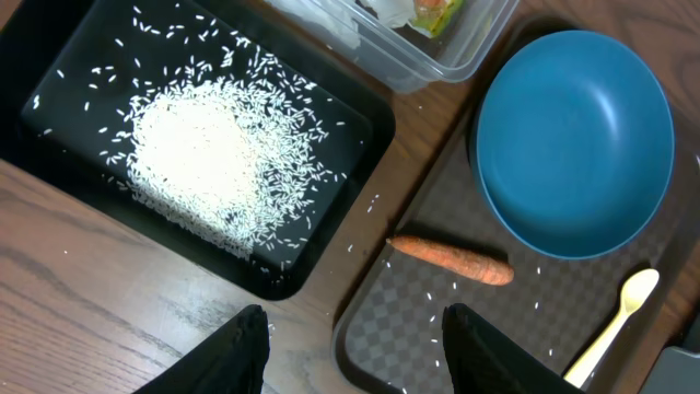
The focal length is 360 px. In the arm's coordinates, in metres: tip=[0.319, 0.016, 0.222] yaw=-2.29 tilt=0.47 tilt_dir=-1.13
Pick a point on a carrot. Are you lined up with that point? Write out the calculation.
Carrot: at (477, 267)
Going straight down, the gripper lands at: (300, 228)
Offset right in the image ≈ 0.159 m
Offset up in the image ≈ -0.035 m
Image right, in the arm's axes = (cos(yaw), sin(yaw)) = (cos(-2.29), sin(-2.29)) = (-0.659, -0.752)
Image up, in the arm's axes = (-sin(yaw), cos(yaw)) = (0.752, -0.659)
Move = offset right · image right + offset up · image up = 0.159 · (-0.659, -0.752) + (-0.035) · (0.752, -0.659) = (-0.131, -0.097) m
Target = tip + move = (0.319, 0.016) + (-0.131, -0.097) = (0.188, -0.081) m
Distance to move = √((-0.131)² + (-0.097)²) = 0.163 m
Lined up (within 0.02 m)? 0.163 ≥ 0.02, so no
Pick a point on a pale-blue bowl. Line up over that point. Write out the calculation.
Pale-blue bowl: at (574, 143)
Going straight down, the gripper lands at: (300, 228)
Offset right in the image ≈ 0.278 m
Offset up in the image ≈ 0.084 m
Image right, in the arm's axes = (cos(yaw), sin(yaw)) = (cos(-2.29), sin(-2.29)) = (-0.659, -0.752)
Image up, in the arm's axes = (-sin(yaw), cos(yaw)) = (0.752, -0.659)
Move = offset right · image right + offset up · image up = 0.278 · (-0.659, -0.752) + 0.084 · (0.752, -0.659) = (-0.120, -0.264) m
Target = tip + move = (0.319, 0.016) + (-0.120, -0.264) = (0.199, -0.248) m
Distance to move = √((-0.120)² + (-0.264)²) = 0.290 m
Lined up before the move (within 0.02 m)? 0.290 ≥ 0.02, so no
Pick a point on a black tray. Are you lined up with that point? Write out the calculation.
Black tray: at (59, 33)
Going straight down, the gripper lands at: (300, 228)
Offset right in the image ≈ -0.186 m
Offset up in the image ≈ 0.153 m
Image right, in the arm's axes = (cos(yaw), sin(yaw)) = (cos(-2.29), sin(-2.29)) = (-0.659, -0.752)
Image up, in the arm's axes = (-sin(yaw), cos(yaw)) = (0.752, -0.659)
Move = offset right · image right + offset up · image up = -0.186 · (-0.659, -0.752) + 0.153 · (0.752, -0.659) = (0.238, 0.039) m
Target = tip + move = (0.319, 0.016) + (0.238, 0.039) = (0.557, 0.055) m
Distance to move = √(0.238² + 0.039²) = 0.241 m
Lined up (within 0.02 m)? 0.241 ≥ 0.02, so no
